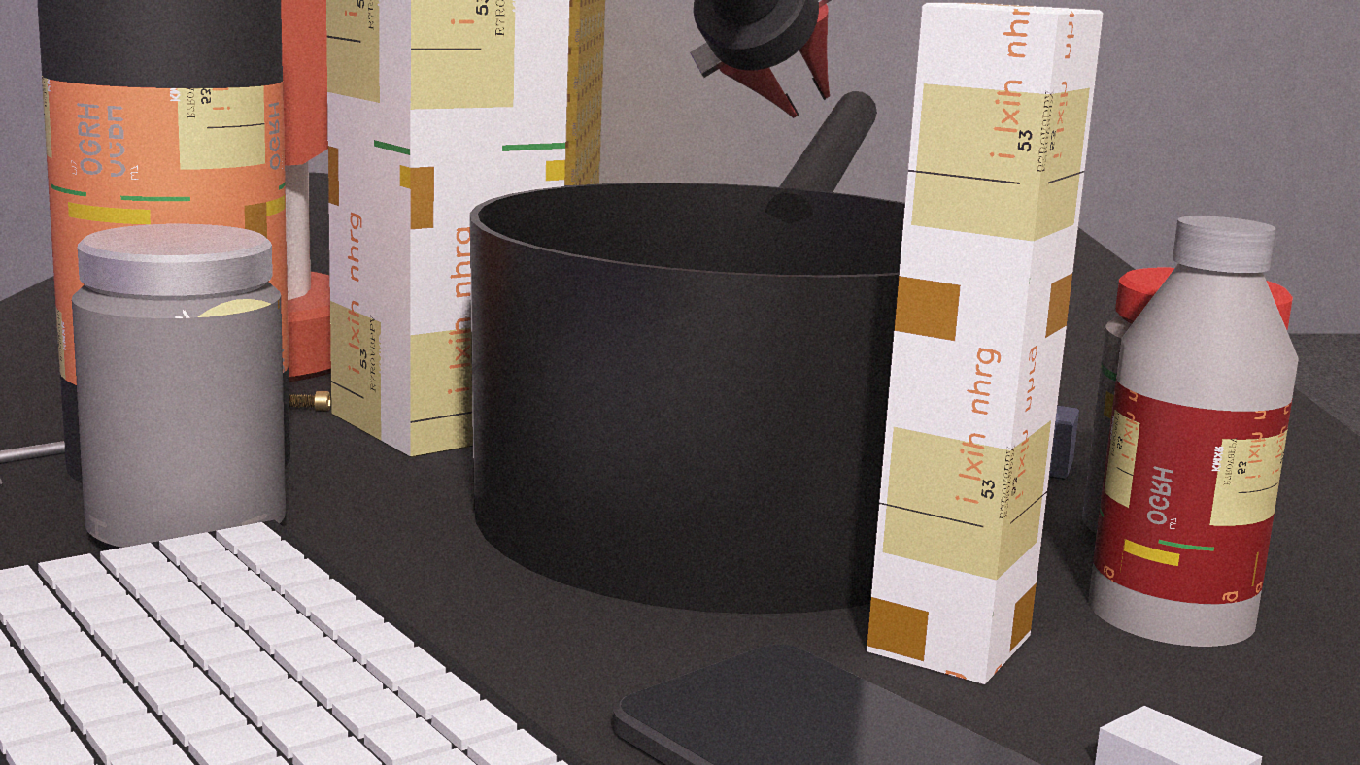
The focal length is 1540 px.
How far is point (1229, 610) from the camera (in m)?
0.50
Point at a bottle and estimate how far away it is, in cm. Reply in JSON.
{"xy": [1196, 444], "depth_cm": 48.8}
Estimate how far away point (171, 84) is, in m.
0.56
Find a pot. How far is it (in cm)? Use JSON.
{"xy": [689, 382], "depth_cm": 49.1}
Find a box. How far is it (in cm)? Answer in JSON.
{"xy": [979, 329], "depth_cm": 44.6}
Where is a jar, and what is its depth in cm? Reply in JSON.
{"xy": [178, 382], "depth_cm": 51.0}
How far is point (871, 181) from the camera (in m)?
4.06
